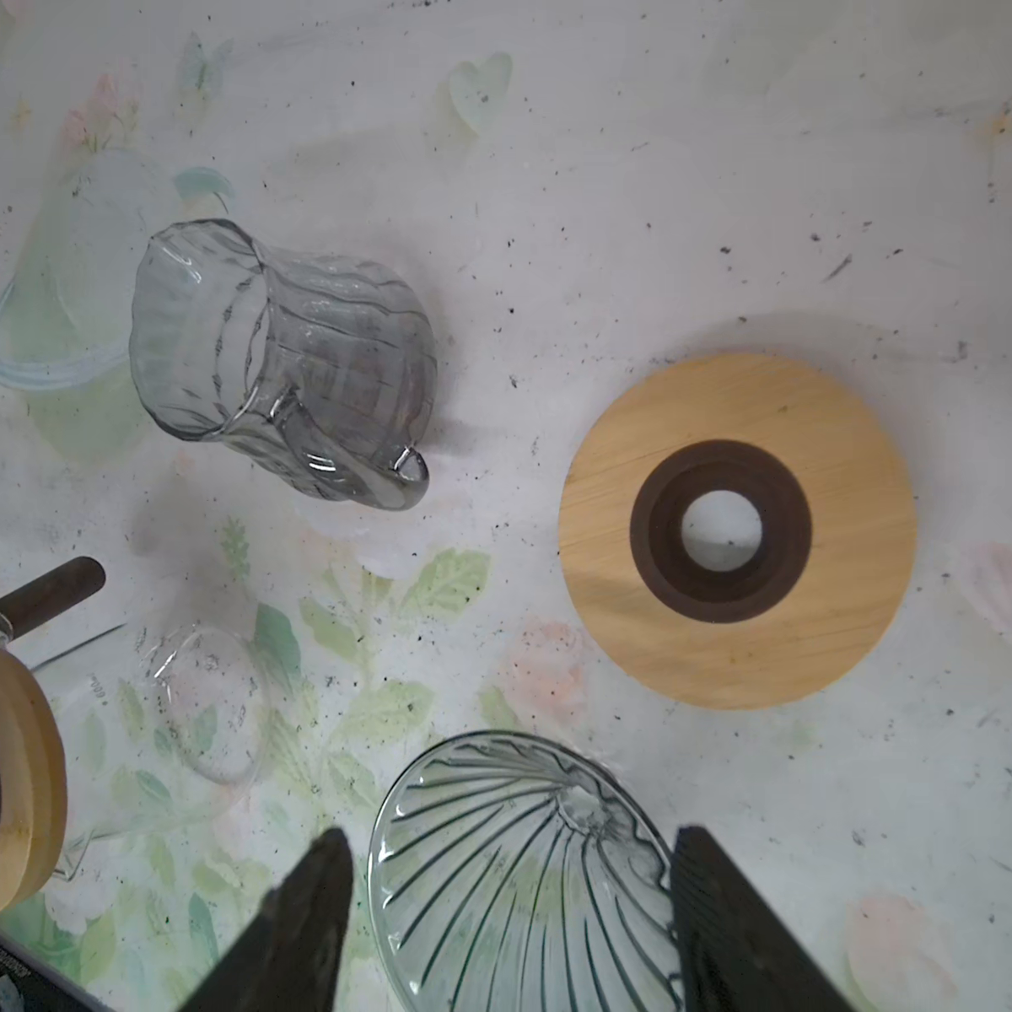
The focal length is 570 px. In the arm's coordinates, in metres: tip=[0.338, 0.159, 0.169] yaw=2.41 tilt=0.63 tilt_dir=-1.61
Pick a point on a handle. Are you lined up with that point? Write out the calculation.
Handle: pixel (329, 454)
Spot straight below the gripper: (654, 676)
Error right in the picture ≈ -0.104 m
Error up in the picture ≈ 0.077 m
Picture right, in the arm's axes = (cos(yaw), sin(yaw)) = (cos(2.41), sin(2.41)) = (-0.744, 0.668)
Picture up, in the arm's axes = (-sin(yaw), cos(yaw)) = (-0.668, -0.744)
Move = error right × picture right + error up × picture up = -0.104 × (-0.744, 0.668) + 0.077 × (-0.668, -0.744) = (0.026, -0.127) m
New position = tip + move = (0.338, 0.159) + (0.026, -0.127) = (0.364, 0.032) m
Length of the move = √(0.026² + (-0.127)²) = 0.130 m
Lined up (within 0.02 m)? 0.130 ≥ 0.02, so no
